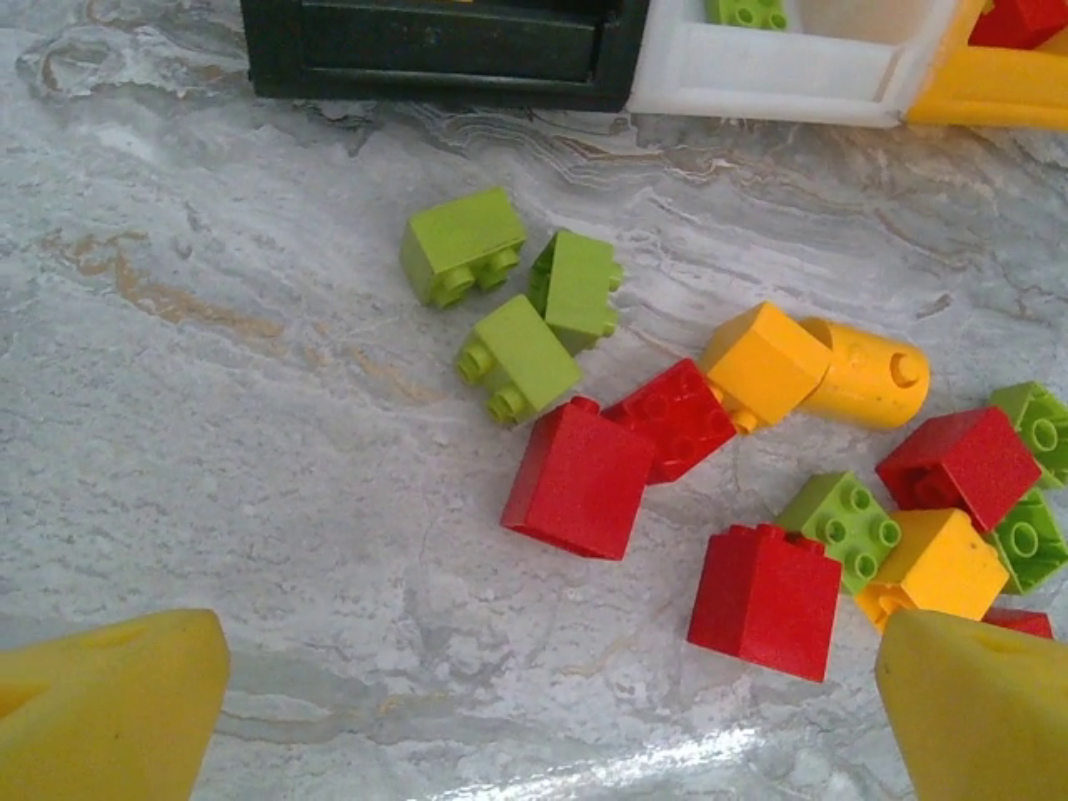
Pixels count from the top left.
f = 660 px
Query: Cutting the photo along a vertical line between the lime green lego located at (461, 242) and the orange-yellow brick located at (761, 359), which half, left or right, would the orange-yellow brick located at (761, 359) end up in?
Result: right
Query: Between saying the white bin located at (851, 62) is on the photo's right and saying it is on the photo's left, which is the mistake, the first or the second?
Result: the second
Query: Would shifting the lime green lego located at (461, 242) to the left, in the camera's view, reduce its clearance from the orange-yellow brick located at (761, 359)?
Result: no
